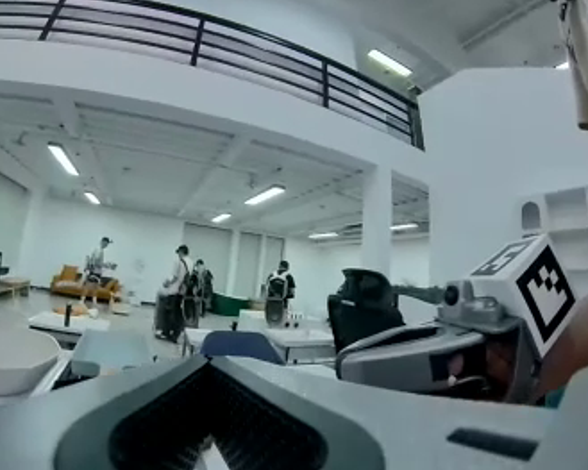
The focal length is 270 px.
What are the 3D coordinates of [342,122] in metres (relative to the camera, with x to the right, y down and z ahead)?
(0.533, -1.147, 2.745)

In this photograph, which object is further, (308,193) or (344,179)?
(308,193)

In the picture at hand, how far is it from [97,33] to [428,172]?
4033 millimetres

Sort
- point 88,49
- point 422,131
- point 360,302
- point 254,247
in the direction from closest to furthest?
point 360,302 → point 88,49 → point 422,131 → point 254,247

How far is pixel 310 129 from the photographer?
2540mm

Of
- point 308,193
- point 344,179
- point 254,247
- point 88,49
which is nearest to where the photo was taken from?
point 88,49

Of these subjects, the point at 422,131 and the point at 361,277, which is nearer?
the point at 361,277

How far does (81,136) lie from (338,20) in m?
3.966

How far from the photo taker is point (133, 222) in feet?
17.624

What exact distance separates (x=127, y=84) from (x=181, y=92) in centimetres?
45.2

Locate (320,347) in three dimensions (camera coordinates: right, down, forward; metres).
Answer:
(0.286, 1.065, 2.548)

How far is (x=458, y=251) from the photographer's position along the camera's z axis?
2974 mm

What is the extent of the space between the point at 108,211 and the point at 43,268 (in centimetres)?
202.3

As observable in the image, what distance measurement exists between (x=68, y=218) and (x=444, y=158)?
6.903 meters

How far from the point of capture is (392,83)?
215.16 inches

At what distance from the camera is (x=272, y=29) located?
2.839m

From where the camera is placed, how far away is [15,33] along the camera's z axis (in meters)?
1.228

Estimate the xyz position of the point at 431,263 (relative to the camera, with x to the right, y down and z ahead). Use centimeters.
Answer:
(165.6, 34.0, 326.6)

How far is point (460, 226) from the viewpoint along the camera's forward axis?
300.0 centimetres

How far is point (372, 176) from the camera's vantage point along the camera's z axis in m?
3.082

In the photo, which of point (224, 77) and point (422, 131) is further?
point (422, 131)

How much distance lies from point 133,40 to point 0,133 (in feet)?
9.098

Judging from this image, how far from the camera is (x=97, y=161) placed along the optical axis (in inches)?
137.41
